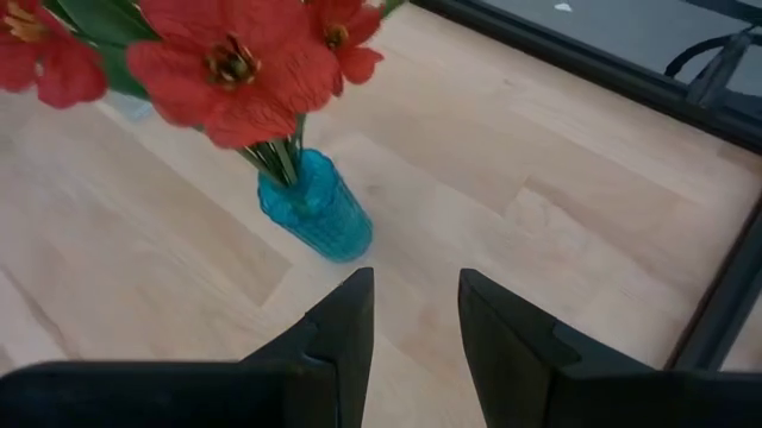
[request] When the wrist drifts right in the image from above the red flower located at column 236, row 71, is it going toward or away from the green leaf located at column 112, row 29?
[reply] away from
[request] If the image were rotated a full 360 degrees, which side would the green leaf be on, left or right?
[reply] left
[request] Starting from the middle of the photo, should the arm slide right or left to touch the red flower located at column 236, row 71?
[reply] left
